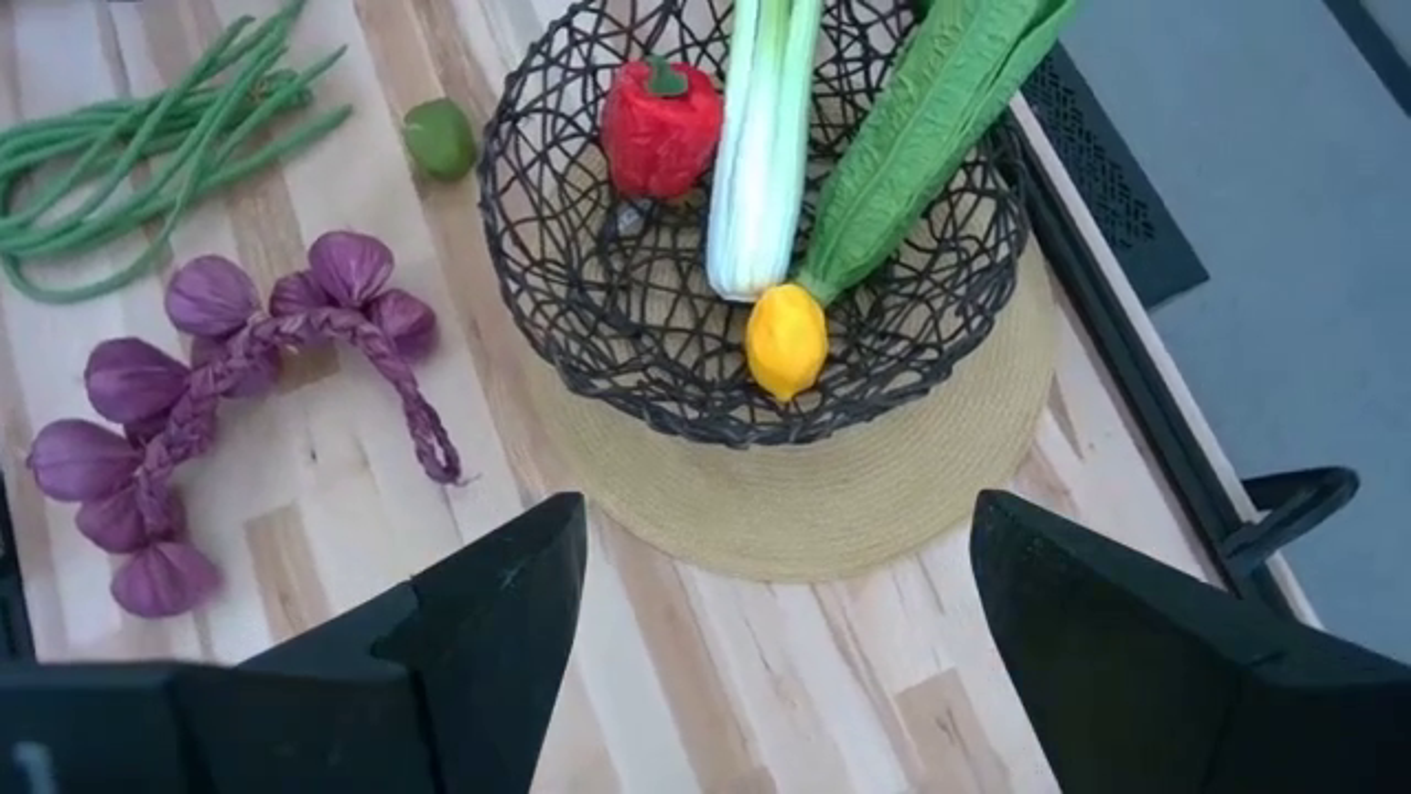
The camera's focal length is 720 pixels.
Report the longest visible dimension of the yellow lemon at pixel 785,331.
about 7.0 centimeters

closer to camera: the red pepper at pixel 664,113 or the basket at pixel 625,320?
the red pepper

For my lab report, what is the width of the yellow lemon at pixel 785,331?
about 4.9 centimeters

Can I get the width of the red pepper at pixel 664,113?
about 7.3 centimeters

